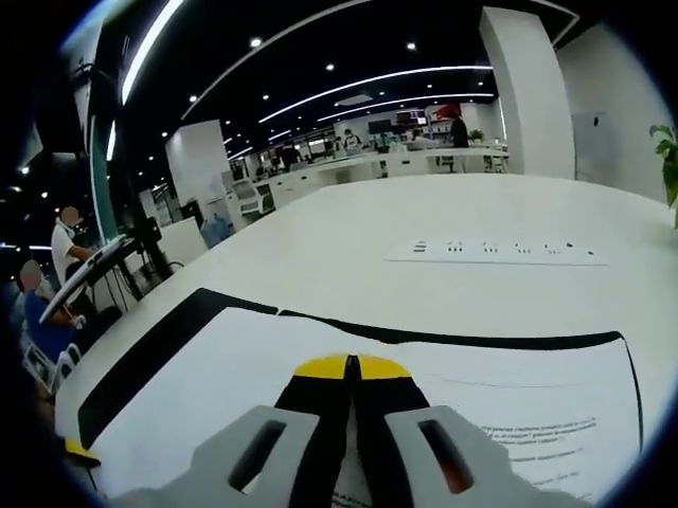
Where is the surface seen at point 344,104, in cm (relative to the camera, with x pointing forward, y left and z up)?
(484.9, 8.2, 409.5)

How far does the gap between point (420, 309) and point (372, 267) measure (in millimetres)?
86

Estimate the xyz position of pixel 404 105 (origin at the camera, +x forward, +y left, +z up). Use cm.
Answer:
(484.5, -151.3, 417.3)

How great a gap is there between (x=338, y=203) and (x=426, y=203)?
0.766 ft

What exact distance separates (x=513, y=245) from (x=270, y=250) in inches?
13.99

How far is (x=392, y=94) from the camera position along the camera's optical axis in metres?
4.709

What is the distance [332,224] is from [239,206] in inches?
120.74

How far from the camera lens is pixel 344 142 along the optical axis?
5.148m

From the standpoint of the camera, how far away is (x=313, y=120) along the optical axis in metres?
4.957

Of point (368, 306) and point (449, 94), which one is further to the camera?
point (449, 94)

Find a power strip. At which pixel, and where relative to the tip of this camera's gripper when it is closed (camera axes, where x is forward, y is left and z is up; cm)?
[498, 253], offset (7.9, -16.0, 6.9)

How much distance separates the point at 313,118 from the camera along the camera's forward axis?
4937 millimetres

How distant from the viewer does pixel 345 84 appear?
3780 mm

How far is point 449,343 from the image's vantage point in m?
0.126

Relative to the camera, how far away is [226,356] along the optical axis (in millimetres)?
152

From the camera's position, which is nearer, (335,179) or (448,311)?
(448,311)

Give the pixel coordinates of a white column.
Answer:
(519, 79)

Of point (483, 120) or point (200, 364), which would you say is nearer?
point (200, 364)

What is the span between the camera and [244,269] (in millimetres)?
314
